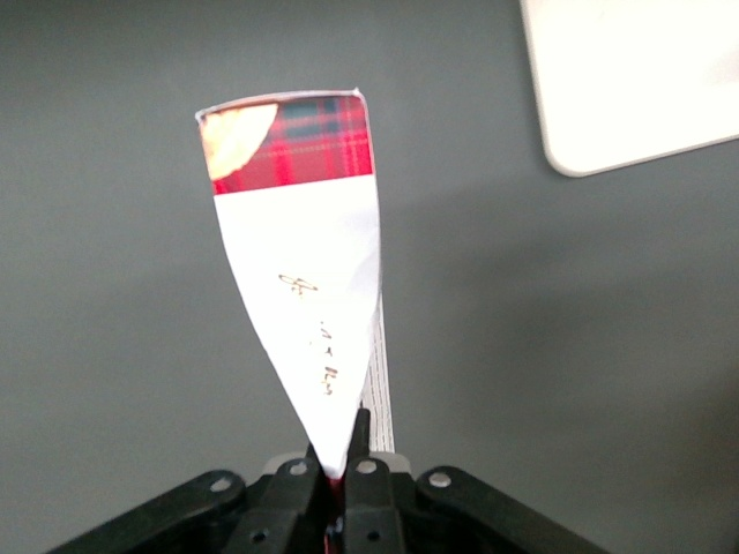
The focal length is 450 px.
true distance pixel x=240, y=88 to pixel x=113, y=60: 125 mm
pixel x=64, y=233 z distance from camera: 473 mm
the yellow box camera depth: yellow box not found
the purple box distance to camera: not visible
